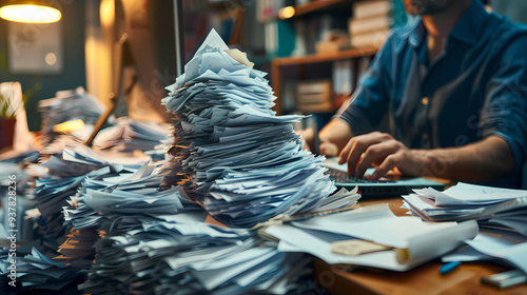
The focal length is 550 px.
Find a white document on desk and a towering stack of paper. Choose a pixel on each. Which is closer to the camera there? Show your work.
White document on desk: pixel (378, 233), depth ~ 80.5 cm
Towering stack of paper: pixel (237, 142), depth ~ 88.9 cm
Compare the depths: 80.5 < 88.9
Answer: white document on desk
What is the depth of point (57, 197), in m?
1.11
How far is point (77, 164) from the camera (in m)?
1.13
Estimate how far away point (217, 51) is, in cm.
93.5
